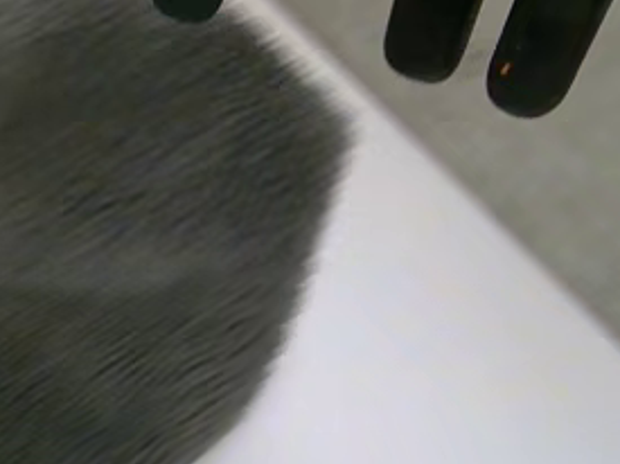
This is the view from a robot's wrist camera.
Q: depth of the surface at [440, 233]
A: Approx. 63.8 cm.
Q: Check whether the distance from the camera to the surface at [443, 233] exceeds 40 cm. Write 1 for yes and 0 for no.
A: 1
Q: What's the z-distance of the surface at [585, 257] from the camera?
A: Approx. 67.4 cm.
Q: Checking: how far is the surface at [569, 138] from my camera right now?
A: Approx. 65.3 cm.
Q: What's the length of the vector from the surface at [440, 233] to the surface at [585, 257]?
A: Approx. 11.5 cm.
